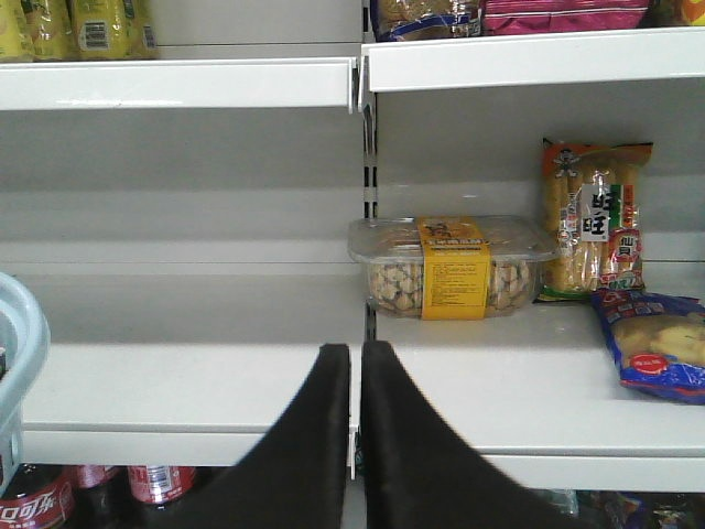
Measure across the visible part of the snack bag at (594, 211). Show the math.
Real size ≈ 17.8 cm
Opposite edges: (592, 290), (597, 146)
Size in the image = √((597 − 592)² + (290 − 146)²) = 144 px
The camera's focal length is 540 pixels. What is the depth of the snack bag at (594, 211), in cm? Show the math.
Depth = focal length × real size / size in the image = 540 × 17.8 / 144 = 66.8 cm
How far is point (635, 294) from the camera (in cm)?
62.4
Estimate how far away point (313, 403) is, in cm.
8.9
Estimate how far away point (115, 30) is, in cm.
58.6
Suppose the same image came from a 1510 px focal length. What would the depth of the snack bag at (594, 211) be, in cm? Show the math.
Depth = focal length × real size / size in the image = 1510 × 17.8 / 144 = 186.7 cm
